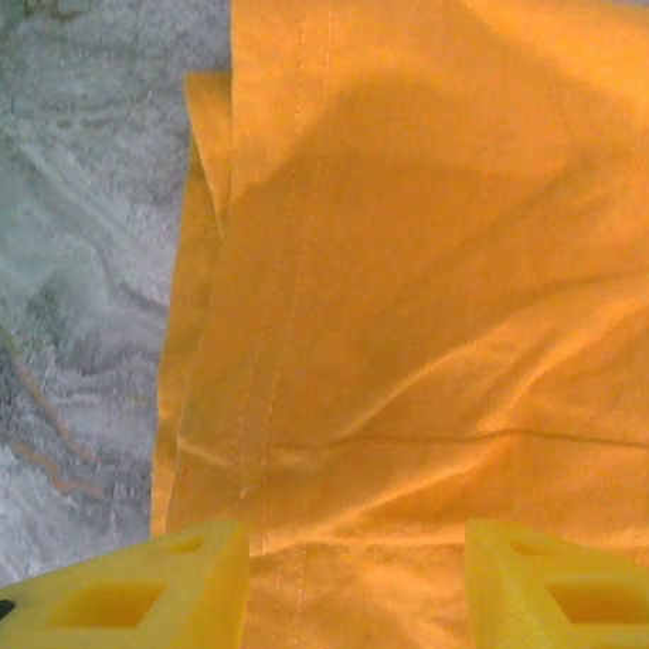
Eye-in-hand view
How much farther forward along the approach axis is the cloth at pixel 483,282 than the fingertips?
2.5 inches
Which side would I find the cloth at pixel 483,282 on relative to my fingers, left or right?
Right
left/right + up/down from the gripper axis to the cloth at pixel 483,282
Right by 1.3 inches, up by 1.0 inches
